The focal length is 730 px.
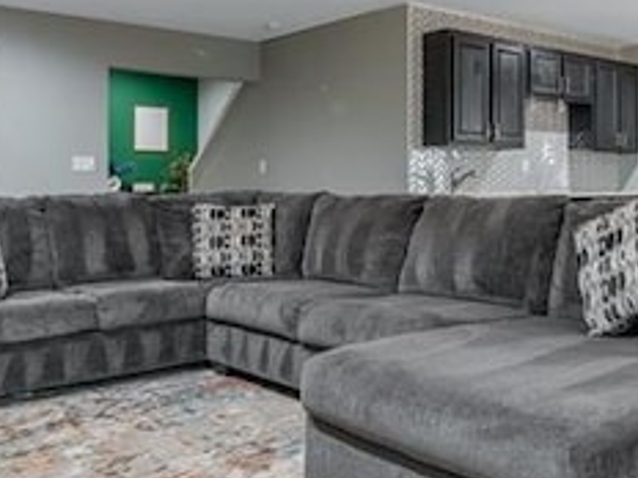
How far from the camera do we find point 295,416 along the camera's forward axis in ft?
10.4

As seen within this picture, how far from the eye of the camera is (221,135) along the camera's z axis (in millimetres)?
8496

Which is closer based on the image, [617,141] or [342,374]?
[342,374]

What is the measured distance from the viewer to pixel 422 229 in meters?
3.56

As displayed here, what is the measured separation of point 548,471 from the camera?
146 cm

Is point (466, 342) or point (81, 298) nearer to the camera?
point (466, 342)

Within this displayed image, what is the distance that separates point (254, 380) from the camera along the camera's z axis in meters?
3.76

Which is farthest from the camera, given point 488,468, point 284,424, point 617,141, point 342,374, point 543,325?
point 617,141

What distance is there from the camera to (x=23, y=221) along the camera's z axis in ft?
13.3

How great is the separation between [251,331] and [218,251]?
75cm

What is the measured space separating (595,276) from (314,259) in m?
1.93

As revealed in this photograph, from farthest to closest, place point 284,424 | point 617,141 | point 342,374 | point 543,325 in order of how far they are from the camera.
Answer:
point 617,141 → point 284,424 → point 543,325 → point 342,374

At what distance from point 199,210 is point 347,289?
114 centimetres

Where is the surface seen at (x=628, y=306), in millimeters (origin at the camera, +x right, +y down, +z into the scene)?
(1033, 220, 2311)

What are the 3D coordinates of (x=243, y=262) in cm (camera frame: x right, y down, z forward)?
(-40, 13, 428)

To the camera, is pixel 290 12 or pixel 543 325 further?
pixel 290 12

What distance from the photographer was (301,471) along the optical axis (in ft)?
8.38

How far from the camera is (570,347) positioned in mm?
2175

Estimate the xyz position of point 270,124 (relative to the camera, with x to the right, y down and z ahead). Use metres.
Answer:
(-0.45, -1.21, 7.72)

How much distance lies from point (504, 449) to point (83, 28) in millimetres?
6186

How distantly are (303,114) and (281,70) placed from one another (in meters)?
0.62

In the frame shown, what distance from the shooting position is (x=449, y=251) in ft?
11.0

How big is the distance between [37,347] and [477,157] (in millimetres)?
4400
